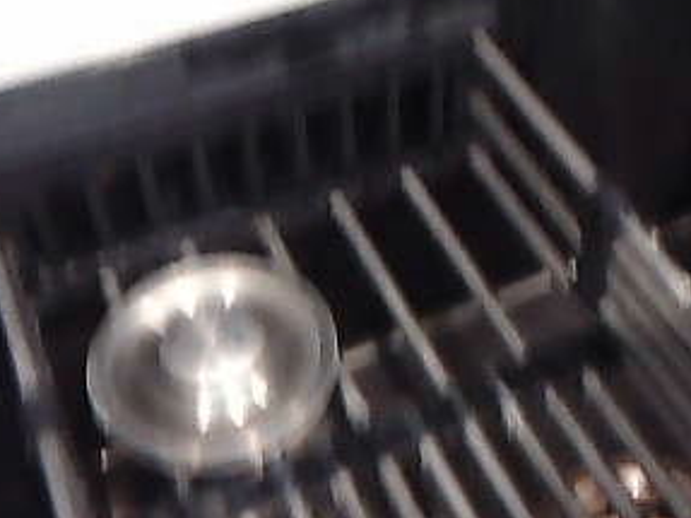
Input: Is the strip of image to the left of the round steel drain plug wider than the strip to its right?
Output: no
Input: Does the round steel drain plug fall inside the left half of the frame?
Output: yes
